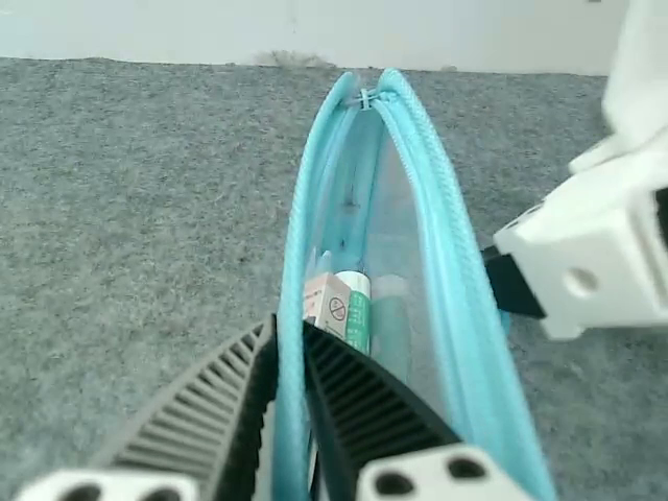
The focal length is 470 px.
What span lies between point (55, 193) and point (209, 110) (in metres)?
0.124

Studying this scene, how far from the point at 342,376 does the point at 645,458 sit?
171 millimetres

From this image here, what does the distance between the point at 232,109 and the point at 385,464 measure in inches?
12.94

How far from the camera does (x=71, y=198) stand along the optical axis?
296 millimetres

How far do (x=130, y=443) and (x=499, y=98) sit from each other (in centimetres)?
36.7

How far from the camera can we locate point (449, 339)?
0.110m

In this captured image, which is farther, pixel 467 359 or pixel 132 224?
pixel 132 224

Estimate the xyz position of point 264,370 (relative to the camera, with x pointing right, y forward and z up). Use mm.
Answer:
(-16, 115, -27)

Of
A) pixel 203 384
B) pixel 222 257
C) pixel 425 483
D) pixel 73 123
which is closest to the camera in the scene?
pixel 425 483

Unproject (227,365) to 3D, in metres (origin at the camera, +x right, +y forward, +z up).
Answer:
(-0.025, 0.111, -0.025)

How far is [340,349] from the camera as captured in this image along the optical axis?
0.396ft

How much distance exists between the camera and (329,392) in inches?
4.08

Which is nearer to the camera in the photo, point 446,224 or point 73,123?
point 446,224

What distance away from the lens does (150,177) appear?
12.33 inches

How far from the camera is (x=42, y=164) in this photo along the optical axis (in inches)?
12.41

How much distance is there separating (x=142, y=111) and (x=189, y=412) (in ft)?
1.051

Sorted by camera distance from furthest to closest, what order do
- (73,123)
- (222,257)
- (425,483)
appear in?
(73,123)
(222,257)
(425,483)

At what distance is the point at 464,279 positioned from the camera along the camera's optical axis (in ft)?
0.376

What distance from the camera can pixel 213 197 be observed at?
0.302 metres

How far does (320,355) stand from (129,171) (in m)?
0.251

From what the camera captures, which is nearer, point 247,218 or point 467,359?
point 467,359

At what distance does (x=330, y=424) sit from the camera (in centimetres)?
9.4

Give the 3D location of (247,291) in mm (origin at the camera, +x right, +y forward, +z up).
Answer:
(-45, 256, -17)
